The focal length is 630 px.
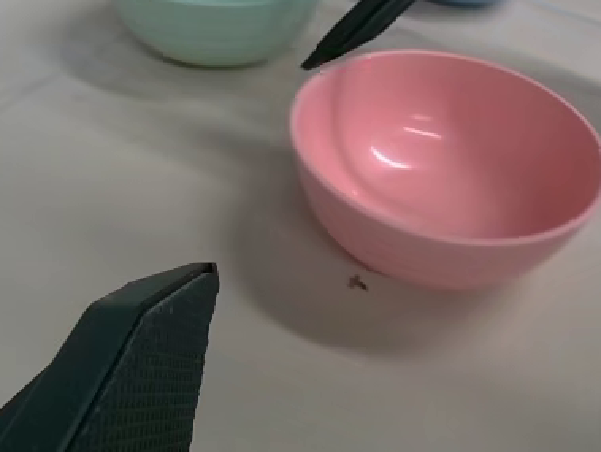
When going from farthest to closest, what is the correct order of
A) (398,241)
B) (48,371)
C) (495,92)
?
1. (495,92)
2. (398,241)
3. (48,371)

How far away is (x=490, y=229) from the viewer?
27.5 centimetres

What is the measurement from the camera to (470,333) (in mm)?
246

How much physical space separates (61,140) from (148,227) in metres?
0.079

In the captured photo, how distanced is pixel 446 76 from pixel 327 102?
0.204ft

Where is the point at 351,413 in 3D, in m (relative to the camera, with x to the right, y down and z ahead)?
(0.018, 0.066, 0.220)

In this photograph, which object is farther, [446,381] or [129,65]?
[129,65]

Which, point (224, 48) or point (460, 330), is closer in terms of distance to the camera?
point (460, 330)

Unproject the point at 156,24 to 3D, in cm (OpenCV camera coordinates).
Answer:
(-7.5, -10.6, 33.8)

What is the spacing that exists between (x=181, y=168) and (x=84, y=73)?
10.2 cm

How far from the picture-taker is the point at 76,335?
0.075 metres

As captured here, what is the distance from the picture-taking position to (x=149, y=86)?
356mm

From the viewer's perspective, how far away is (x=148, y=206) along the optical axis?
0.288m

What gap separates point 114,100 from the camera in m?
0.345

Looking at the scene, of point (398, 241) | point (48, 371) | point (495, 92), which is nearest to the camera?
point (48, 371)

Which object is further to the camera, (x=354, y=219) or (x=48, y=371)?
(x=354, y=219)

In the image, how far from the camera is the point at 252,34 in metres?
0.341

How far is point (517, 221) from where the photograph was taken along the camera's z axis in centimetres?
27.6

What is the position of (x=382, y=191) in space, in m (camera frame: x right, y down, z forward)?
(0.039, -0.016, 0.291)

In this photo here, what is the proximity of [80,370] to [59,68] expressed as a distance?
33.3cm

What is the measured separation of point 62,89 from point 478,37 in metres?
0.272

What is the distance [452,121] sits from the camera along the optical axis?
0.312 metres

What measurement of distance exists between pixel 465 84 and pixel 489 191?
0.177 ft
